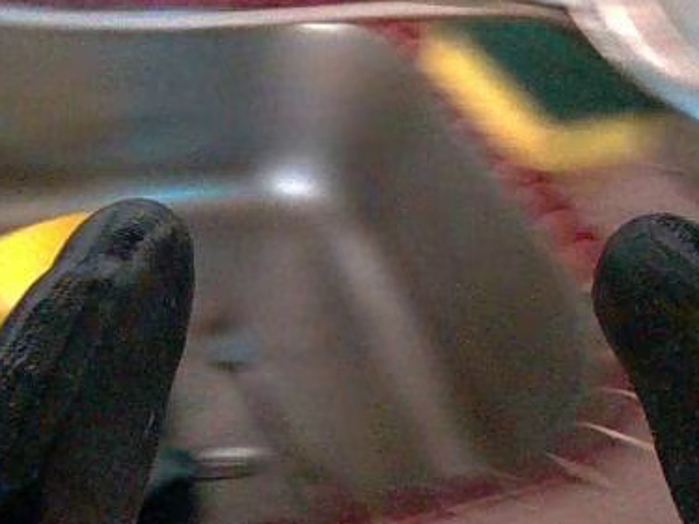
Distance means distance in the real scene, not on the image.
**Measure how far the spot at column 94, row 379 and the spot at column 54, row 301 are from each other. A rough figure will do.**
1 cm.

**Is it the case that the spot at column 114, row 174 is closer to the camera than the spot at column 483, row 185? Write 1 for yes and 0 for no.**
0

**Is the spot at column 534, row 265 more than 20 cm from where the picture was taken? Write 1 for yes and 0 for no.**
1

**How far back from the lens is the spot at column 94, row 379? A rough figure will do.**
7 cm.

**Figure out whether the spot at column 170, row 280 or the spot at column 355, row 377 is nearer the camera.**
The spot at column 170, row 280.

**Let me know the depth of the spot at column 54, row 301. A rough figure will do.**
7 cm.

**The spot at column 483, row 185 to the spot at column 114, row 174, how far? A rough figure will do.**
24 cm.

